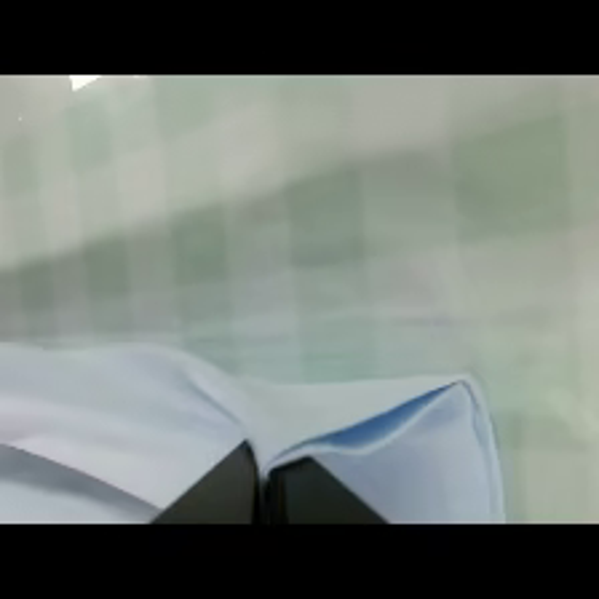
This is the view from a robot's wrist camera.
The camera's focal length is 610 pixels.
Operator: When you look at this picture and think about how far things are from the camera, which would you say is nearer, pixel <28, 137> or pixel <279, 458>?
Robot: Pixel <279, 458>
Operator: When you look at this picture and think about how far things are from the camera, which would you say is nearer, pixel <231, 455> or pixel <354, 263>?
Robot: Pixel <231, 455>
Operator: When you look at this picture and think about how far things are from the camera, which would you say is nearer, pixel <244, 338> or pixel <373, 367>?
Robot: Pixel <373, 367>
